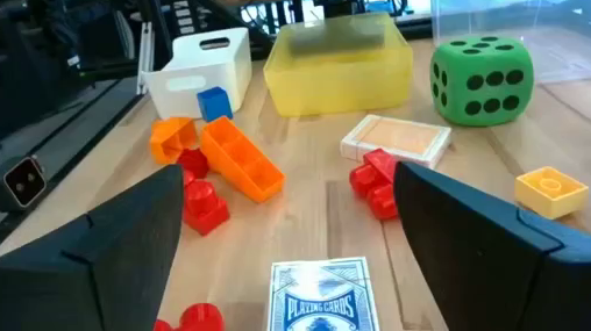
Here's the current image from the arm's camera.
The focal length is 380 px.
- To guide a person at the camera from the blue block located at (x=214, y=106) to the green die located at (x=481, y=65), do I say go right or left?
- Right
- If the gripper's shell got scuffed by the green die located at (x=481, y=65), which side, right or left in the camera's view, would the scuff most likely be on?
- Right
